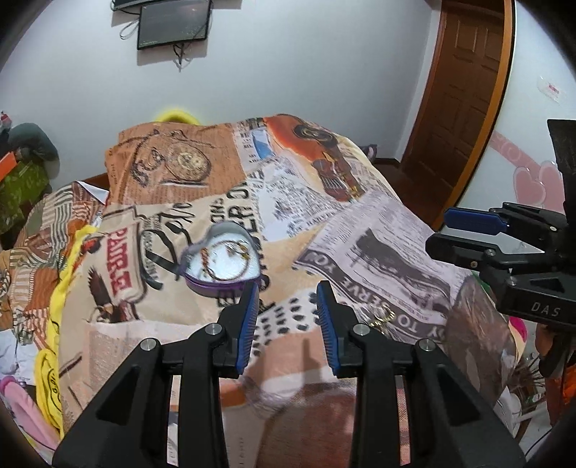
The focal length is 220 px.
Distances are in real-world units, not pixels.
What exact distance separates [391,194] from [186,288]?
461mm

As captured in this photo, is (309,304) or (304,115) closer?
(309,304)

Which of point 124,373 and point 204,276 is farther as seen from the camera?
point 204,276

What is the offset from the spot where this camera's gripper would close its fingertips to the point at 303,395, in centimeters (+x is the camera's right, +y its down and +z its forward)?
(1.2, 9.9, 1.3)

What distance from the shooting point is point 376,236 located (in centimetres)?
33.5

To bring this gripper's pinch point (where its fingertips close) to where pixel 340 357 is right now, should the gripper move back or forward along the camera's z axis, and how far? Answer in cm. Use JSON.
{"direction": "back", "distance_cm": 6.3}

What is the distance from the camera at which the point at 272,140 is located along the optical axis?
2.279 ft

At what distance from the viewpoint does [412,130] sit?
1.775 m

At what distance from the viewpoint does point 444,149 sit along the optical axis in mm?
1493

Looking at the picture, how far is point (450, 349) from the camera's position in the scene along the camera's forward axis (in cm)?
15.4

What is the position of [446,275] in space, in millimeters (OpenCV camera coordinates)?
(255, 71, 287)

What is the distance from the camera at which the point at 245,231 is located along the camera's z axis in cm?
29.1

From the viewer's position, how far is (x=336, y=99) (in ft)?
4.668

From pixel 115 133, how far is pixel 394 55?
7.022 feet

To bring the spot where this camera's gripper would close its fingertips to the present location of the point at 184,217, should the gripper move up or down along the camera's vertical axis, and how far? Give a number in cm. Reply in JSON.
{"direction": "up", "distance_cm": 6.0}

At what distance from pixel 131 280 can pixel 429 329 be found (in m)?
0.355

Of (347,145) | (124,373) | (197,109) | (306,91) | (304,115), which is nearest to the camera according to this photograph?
(124,373)

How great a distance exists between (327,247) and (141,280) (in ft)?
0.803

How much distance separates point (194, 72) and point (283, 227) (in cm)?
121.8

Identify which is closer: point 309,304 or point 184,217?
point 309,304

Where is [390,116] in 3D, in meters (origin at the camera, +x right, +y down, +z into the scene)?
(0.941, -1.067, 1.690)

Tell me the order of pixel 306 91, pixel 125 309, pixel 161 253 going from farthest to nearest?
pixel 306 91, pixel 161 253, pixel 125 309

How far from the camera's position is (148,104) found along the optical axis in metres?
0.952

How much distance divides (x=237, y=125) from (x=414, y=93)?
1.885 metres

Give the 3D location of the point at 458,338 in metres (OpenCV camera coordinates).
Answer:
(0.193, 0.122, 0.175)

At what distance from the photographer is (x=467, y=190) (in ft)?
3.105

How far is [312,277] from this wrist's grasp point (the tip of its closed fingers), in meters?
0.117
